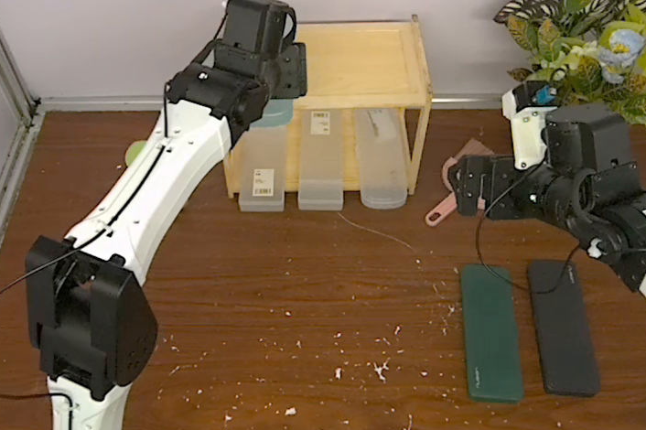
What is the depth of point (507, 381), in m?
0.872
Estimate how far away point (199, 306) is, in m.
0.984
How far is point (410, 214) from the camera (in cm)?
107.5
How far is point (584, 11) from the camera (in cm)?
102.6
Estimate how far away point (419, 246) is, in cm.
104.2
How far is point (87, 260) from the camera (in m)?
0.541
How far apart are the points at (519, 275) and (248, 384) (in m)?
0.435
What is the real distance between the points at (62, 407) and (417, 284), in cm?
56.2
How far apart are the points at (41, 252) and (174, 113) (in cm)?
17.4
